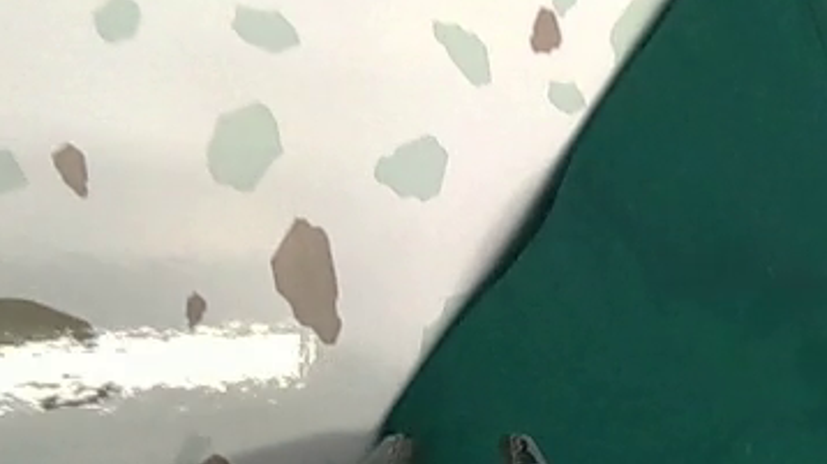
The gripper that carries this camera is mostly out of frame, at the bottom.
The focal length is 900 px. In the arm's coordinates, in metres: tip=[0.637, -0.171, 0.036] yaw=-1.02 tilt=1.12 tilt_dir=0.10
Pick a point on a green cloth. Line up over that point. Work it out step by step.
Green cloth: pixel (733, 335)
Where the gripper would land: (404, 440)
Offset right in the picture ≈ 0.102 m
Offset up in the picture ≈ 0.023 m
Picture right, in the arm's axes = (cos(yaw), sin(yaw)) = (cos(-1.02), sin(-1.02)) = (0.523, -0.852)
Picture up, in the arm's axes = (-sin(yaw), cos(yaw)) = (0.852, 0.523)
Move = offset right * picture right + offset up * picture up = 0.102 * (0.523, -0.852) + 0.023 * (0.852, 0.523) = (0.073, -0.075) m
Target = tip + move = (0.637, -0.171) + (0.073, -0.075) = (0.710, -0.246) m
Length of the move = sqrt(0.073^2 + (-0.075)^2) = 0.105 m
Lined up before the move (within 0.02 m)? 0.105 >= 0.02, so no
